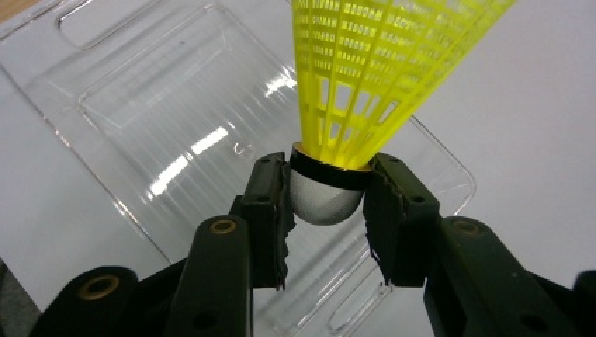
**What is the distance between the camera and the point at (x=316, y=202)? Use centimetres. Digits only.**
9.4

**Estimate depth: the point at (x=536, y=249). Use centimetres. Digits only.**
25.5

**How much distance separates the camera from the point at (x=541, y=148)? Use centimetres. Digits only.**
27.4

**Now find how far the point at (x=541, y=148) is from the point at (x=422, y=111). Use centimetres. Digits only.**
11.5

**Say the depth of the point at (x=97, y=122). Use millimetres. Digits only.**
244

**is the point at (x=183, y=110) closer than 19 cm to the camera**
nope

